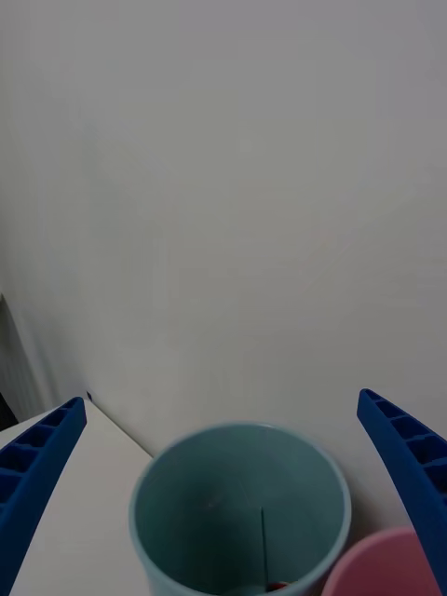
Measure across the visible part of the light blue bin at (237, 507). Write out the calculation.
True size ≈ 16.1 cm
Edges: (129, 509), (351, 509)
Apparent size = 351 - 129 = 222 px
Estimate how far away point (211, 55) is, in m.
0.314
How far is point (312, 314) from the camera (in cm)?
30.7
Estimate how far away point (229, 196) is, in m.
0.343
